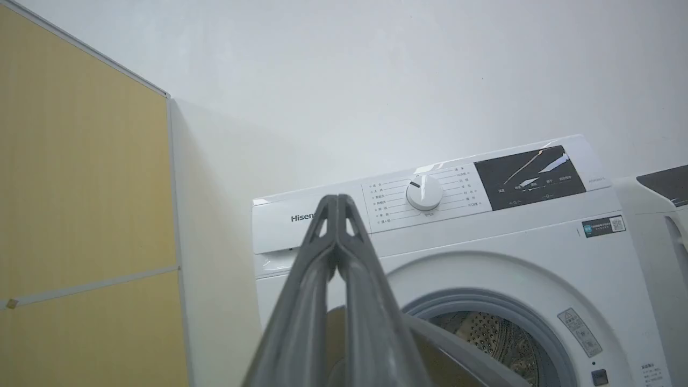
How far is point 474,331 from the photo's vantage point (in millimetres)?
429

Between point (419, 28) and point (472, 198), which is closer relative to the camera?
point (472, 198)

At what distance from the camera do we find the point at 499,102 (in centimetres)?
86.8

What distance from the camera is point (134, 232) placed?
2.737ft

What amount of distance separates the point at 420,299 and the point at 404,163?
542 millimetres

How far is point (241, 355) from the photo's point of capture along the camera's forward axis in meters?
0.916

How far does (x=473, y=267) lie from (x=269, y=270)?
33.1 cm

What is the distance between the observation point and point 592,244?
389mm

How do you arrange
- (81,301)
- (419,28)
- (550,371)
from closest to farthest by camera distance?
1. (550,371)
2. (81,301)
3. (419,28)

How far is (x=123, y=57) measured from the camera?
1130mm

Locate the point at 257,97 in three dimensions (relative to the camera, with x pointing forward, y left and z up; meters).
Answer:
(1.016, 0.323, 0.348)

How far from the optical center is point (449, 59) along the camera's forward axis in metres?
0.914

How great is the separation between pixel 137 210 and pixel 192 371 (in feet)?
2.022

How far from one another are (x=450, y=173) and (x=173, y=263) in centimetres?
100.1

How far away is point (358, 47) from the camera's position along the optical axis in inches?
38.30

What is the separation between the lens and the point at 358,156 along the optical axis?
0.920 metres

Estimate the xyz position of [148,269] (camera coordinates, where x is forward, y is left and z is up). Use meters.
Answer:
(0.856, 0.636, -0.274)

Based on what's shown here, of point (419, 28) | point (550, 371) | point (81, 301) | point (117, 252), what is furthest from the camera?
point (419, 28)

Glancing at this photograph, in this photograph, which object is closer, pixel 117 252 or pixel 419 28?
pixel 117 252

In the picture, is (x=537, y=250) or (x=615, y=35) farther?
(x=615, y=35)

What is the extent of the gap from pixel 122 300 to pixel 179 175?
47.3cm

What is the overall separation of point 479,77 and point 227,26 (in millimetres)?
1012

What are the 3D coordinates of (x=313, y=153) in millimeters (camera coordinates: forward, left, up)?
(949, 99, 119)
